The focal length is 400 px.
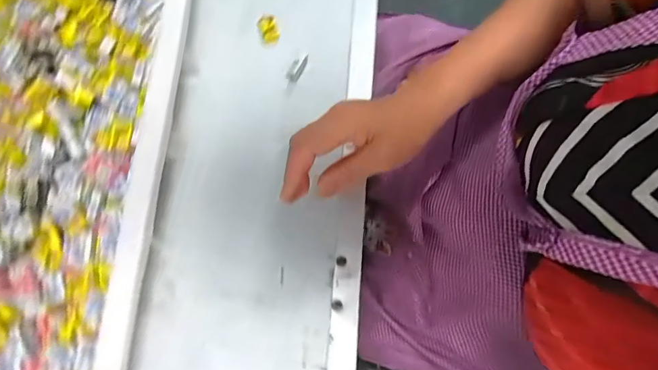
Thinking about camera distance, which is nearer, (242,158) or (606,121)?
(606,121)

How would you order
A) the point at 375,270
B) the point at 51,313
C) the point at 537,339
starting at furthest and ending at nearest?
1. the point at 375,270
2. the point at 51,313
3. the point at 537,339

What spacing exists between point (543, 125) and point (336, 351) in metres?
0.245

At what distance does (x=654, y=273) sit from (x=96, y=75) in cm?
41.9

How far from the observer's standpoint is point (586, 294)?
0.704ft

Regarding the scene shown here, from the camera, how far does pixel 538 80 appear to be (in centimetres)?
25.8

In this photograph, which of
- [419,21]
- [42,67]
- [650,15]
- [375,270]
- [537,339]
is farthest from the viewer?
[419,21]

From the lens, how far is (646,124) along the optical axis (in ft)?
0.640

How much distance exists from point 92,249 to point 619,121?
37.2cm

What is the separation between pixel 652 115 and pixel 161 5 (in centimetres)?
37.2

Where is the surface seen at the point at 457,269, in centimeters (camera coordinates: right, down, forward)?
(11.7, 7.7, 36.0)

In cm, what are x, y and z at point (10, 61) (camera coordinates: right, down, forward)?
(-28.4, -11.0, 35.4)

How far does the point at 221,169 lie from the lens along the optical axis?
0.372m

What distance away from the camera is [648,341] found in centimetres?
18.8

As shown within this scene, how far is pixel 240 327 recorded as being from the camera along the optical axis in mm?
354

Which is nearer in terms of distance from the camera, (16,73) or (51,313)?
(51,313)

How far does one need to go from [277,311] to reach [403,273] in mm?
133

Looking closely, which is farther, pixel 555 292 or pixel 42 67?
pixel 42 67

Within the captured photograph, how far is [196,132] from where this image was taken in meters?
0.369

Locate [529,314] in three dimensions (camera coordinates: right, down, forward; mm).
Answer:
(125, 81, 246)

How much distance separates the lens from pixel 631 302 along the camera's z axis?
19.6 centimetres

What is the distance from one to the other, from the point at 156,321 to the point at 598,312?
333 mm

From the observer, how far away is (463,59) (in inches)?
13.17
